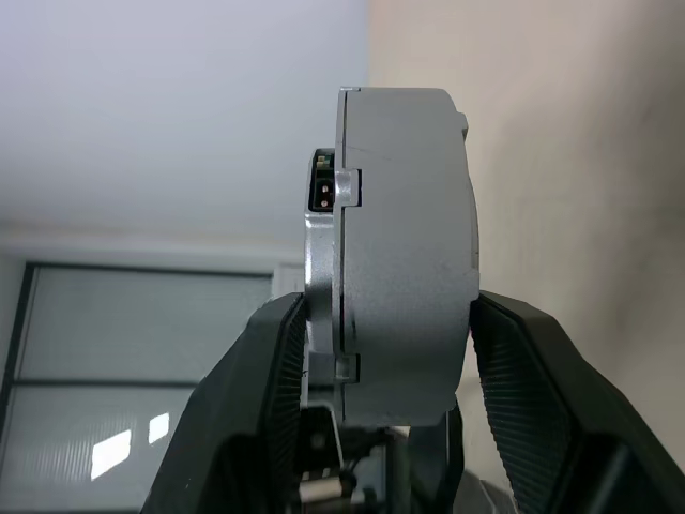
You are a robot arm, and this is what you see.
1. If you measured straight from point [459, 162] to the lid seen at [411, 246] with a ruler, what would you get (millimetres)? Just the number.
25
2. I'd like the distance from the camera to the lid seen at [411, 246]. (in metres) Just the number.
0.091
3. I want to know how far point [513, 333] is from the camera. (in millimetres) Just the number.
77
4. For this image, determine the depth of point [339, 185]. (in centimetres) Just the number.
9.5
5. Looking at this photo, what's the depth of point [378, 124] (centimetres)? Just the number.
10.4
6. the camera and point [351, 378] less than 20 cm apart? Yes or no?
yes
